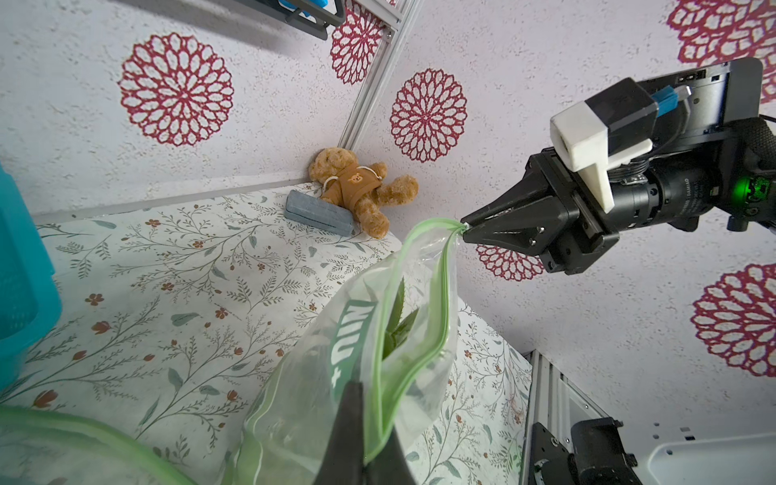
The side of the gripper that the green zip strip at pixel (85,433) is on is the left.
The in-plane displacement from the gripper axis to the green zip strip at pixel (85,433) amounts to 26.7 centimetres left and 17.9 centimetres down.
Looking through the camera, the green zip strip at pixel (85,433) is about 25.4 centimetres away.
